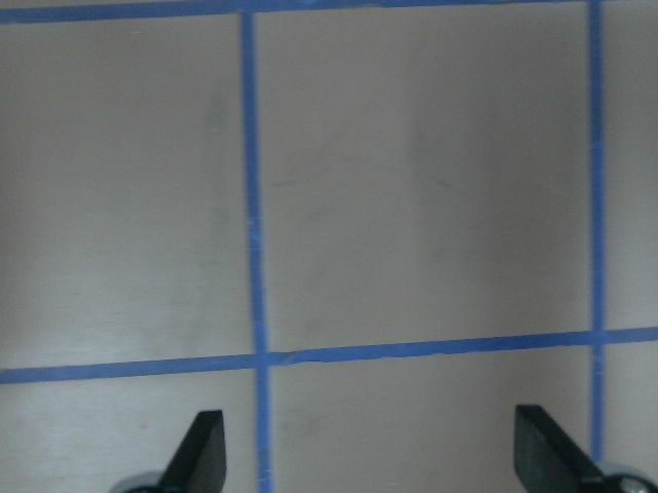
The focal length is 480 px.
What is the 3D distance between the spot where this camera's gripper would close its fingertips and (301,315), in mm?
174

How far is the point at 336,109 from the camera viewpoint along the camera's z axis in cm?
32.3

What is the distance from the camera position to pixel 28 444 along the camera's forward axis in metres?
0.328

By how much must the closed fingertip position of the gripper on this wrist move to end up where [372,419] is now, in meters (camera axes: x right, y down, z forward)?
(0.018, 0.065, 0.178)

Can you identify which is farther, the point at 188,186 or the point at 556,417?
the point at 556,417

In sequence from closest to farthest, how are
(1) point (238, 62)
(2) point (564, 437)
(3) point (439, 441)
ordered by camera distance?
(2) point (564, 437), (1) point (238, 62), (3) point (439, 441)

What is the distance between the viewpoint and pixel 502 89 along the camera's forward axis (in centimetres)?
32.7

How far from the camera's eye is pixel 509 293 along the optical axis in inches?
13.24

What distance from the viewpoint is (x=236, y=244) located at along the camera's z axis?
32.6cm

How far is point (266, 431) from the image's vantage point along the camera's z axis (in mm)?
335

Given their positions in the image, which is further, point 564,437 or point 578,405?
point 578,405

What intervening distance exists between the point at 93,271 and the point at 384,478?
249mm

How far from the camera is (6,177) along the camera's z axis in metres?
0.316

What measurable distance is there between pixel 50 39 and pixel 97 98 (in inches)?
1.89

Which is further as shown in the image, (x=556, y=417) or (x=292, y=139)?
(x=556, y=417)

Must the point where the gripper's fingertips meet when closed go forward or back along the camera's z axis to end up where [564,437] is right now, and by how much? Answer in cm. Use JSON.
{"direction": "back", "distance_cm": 3.7}

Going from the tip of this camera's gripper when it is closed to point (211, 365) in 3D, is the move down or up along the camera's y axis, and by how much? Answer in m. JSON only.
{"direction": "down", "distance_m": 0.024}

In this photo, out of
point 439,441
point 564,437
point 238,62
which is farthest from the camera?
point 439,441

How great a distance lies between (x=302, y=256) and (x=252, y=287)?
41 mm

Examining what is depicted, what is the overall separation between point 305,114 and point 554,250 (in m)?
0.197

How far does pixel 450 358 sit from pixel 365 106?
0.185 m

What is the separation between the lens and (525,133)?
0.330m

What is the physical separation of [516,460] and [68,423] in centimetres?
30.6

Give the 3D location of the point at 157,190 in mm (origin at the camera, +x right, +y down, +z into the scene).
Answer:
(-116, -38, 321)

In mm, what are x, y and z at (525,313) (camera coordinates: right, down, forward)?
(138, 48, 338)

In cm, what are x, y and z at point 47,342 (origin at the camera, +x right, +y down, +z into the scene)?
(-19.3, 6.5, 32.4)

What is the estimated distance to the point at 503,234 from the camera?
334 millimetres
